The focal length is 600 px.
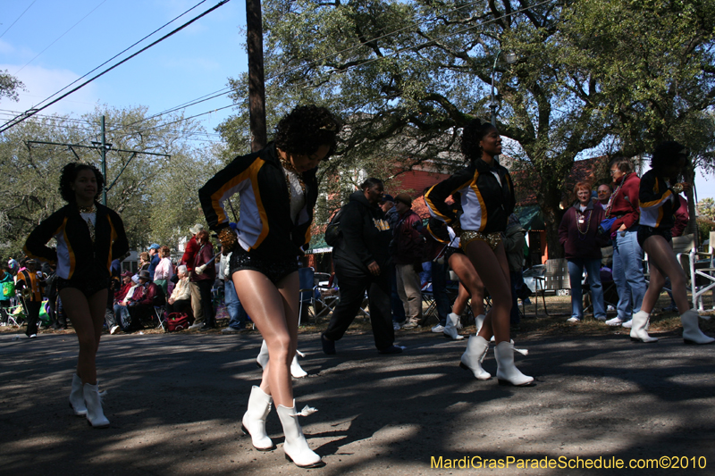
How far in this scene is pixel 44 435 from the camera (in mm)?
3816

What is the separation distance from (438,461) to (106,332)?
11.9 metres

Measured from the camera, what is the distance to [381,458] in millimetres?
3006

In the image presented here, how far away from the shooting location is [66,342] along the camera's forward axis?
34.6 ft

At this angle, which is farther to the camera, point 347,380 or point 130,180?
point 130,180

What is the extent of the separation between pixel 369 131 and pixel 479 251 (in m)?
17.1

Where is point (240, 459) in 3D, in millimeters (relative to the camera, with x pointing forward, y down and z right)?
(3119, 1154, -607)

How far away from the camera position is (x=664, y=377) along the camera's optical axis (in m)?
4.24

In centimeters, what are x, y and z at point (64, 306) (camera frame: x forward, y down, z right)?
(409, 47, -200)

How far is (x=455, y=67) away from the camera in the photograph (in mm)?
20562

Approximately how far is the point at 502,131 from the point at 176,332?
1290cm

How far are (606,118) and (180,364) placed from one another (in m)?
13.1

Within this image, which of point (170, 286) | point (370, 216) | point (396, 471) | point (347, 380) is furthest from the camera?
point (170, 286)

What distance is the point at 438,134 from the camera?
2180 centimetres

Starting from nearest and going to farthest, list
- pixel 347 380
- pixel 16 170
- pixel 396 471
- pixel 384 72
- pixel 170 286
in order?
pixel 396 471, pixel 347 380, pixel 170 286, pixel 384 72, pixel 16 170

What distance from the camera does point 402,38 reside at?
19.9m

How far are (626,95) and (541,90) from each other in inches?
127

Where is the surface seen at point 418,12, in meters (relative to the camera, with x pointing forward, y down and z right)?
(20.22, -7.60, 2.07)

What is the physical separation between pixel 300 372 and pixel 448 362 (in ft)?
4.47

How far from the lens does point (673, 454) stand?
284 centimetres

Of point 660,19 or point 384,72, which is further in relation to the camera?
point 384,72

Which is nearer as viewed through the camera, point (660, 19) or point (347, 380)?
point (347, 380)

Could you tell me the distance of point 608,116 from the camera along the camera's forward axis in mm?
15445
